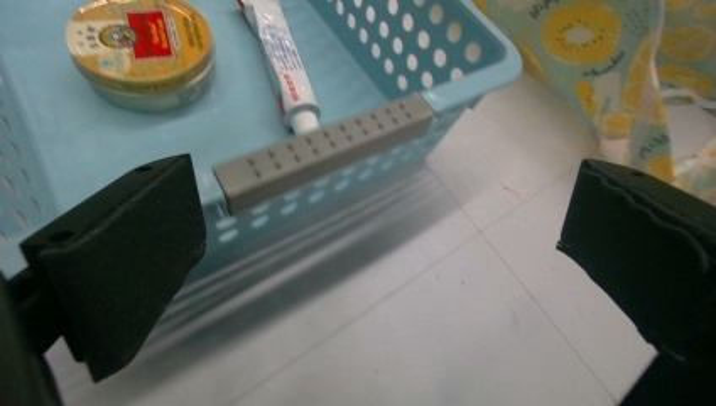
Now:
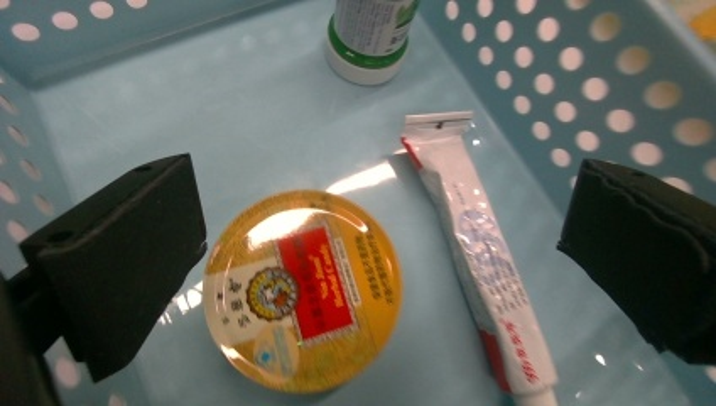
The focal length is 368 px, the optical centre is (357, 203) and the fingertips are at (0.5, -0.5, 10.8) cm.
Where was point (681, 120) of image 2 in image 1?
out of view
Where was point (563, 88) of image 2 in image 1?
out of view
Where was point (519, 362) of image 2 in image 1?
[289, 93]
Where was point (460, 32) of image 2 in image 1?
out of view
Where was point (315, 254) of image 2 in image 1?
[153, 22]
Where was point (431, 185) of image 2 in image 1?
[249, 16]
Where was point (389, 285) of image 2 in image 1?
[201, 42]
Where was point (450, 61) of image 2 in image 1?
out of view
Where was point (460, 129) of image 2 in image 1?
out of view
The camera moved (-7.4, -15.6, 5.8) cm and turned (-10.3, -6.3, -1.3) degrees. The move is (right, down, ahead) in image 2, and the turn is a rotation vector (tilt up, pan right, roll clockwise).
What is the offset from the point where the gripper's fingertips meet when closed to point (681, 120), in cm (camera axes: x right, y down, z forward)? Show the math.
Same point in image 1: out of view, so can't triangulate
Depth ≈ 11.8 cm
Right of the camera = (x − centre x) × depth / focal length = (681 − 357) × 11.8 / 368 = 10.4 cm
Down from the camera = (y − centre y) × depth / focal length = (120 − 203) × 11.8 / 368 = -2.7 cm
From the fingertips = (right, down, depth) − fingertips = (10.4, -2.7, 11.8) − (0.5, -0.5, 10.8) = (9.9, -2.2, 1.0) cm
If I closed now, would that point be between the fingertips? no
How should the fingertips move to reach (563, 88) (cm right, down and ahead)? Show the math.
Same point in image 1: out of view, so can't triangulate
Depth ≈ 14.9 cm
Right of the camera = (x − centre x) × depth / focal length = (563 − 357) × 14.9 / 368 = 8.3 cm
Down from the camera = (y − centre y) × depth / focal length = (88 − 203) × 14.9 / 368 = -4.7 cm
From the fingertips = (right, down, depth) − fingertips = (8.3, -4.7, 14.9) − (0.5, -0.5, 10.8) = (7.8, -4.2, 4.1) cm
If I closed now, would that point be between the fingertips? no
